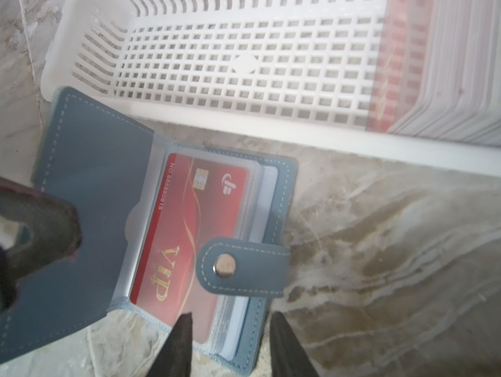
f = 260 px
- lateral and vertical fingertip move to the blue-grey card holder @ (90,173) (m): left: 0.065, up: 0.034
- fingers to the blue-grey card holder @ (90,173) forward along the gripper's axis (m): 0.050
